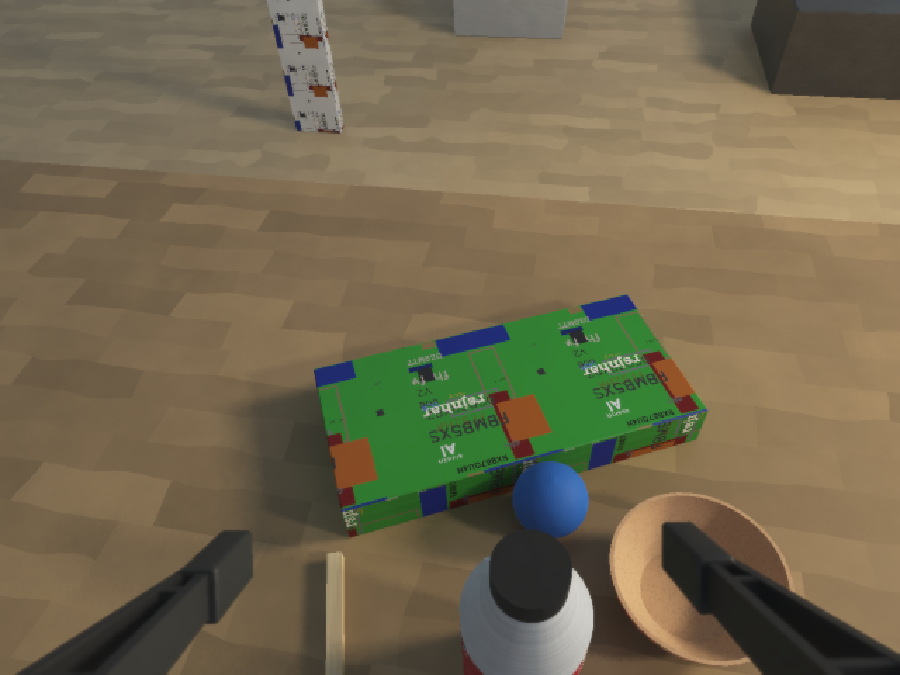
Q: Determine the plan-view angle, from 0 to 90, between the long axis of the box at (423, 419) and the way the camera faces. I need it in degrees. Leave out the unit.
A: 76
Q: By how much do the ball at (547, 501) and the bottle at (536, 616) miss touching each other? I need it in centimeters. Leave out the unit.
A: 4.3
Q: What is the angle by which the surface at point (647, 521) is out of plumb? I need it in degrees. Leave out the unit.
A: 29
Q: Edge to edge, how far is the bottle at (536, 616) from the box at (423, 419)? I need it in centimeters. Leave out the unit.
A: 7.3
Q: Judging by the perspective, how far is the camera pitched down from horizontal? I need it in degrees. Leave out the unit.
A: 47
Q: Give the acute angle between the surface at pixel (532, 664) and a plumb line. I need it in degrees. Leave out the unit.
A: 29
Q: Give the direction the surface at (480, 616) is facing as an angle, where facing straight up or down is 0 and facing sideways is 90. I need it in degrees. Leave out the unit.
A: 62
